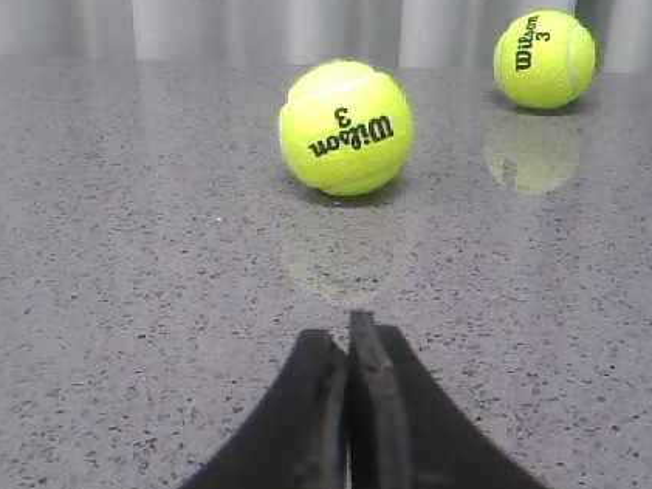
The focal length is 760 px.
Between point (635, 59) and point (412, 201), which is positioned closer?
point (412, 201)

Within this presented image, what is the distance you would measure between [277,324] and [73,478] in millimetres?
92

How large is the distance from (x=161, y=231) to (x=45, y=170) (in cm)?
10.7

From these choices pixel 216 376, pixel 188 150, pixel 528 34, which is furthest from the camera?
pixel 528 34

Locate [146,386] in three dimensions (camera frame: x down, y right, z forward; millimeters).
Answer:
(46, -58, 251)

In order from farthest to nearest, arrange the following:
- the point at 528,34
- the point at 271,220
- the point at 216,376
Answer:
1. the point at 528,34
2. the point at 271,220
3. the point at 216,376

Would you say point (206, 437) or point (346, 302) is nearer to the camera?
point (206, 437)

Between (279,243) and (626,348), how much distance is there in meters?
0.152

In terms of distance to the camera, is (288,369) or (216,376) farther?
(216,376)

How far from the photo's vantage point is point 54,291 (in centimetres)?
30.5

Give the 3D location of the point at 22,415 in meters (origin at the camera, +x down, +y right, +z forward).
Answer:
(0.052, -0.093, 0.239)

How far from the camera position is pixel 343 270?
0.322 meters

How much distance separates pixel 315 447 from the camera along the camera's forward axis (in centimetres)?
8.4

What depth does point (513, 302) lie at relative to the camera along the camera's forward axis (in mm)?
298

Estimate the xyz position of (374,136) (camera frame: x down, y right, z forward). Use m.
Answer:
(-0.051, 0.023, 0.357)

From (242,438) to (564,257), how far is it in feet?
0.887

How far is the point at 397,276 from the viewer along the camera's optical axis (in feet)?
1.039

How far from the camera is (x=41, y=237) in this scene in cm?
34.7

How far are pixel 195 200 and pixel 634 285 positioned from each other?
209mm

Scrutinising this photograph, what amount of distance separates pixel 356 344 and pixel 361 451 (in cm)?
1.6

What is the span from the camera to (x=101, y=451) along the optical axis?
0.740 feet

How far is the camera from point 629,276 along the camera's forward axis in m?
0.317

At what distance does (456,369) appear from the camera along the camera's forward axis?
259mm
